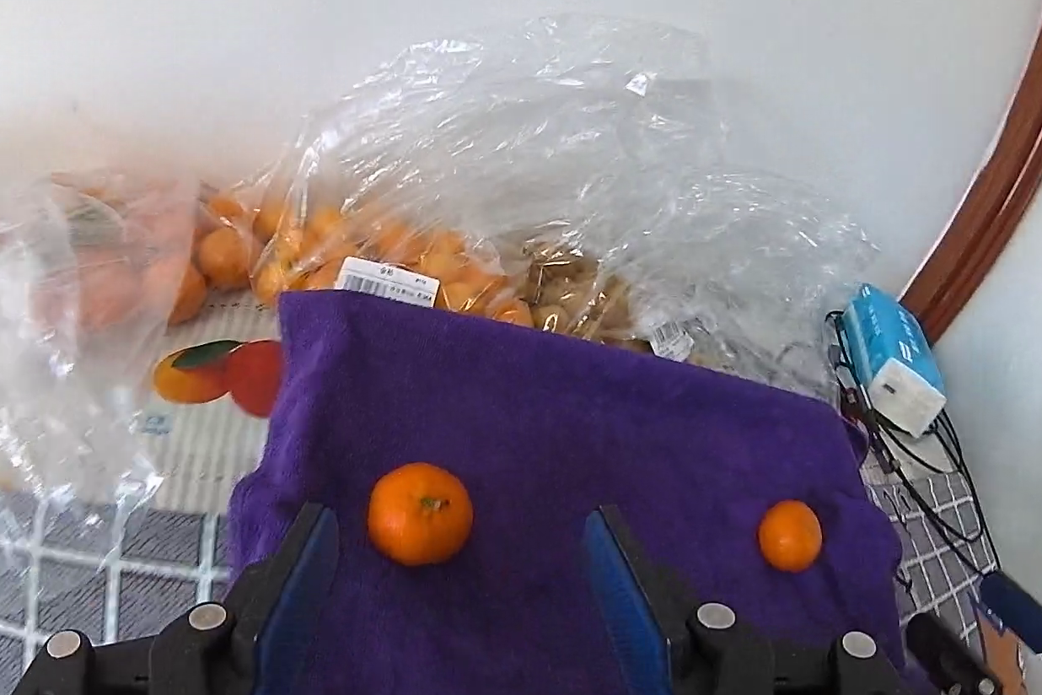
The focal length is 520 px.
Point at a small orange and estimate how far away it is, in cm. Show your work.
Location: (420, 514)
Opposite edges: (367, 514), (472, 514)
Size in pixels = 472 - 367 = 105 px
Actual size: about 4.1 cm
Depth = focal length * actual size / size in pixels = 520 * 4.1 / 105 = 20.3 cm
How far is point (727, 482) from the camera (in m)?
0.273
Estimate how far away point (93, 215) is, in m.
0.219
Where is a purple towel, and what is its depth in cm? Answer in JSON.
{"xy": [476, 666], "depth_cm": 18.7}
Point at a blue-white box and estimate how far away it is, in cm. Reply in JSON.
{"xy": [893, 362], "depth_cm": 33.7}
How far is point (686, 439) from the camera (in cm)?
28.7
